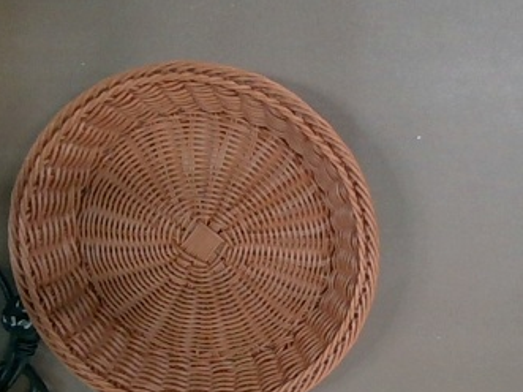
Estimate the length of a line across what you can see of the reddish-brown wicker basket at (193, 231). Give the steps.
Physical size ≈ 28.6 cm
Opposite edges: (11, 241), (376, 241)
Apparent size = 376 - 11 = 365 px
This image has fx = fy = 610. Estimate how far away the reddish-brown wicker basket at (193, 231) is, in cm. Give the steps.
Depth = focal length * physical size / apparent size = 610 * 28.6 / 365 = 47.8 cm
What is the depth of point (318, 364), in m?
0.500
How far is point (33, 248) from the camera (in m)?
0.487
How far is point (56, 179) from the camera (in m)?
0.484
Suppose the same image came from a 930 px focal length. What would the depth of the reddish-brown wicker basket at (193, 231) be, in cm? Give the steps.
Depth = focal length * physical size / apparent size = 930 * 28.6 / 365 = 72.9 cm
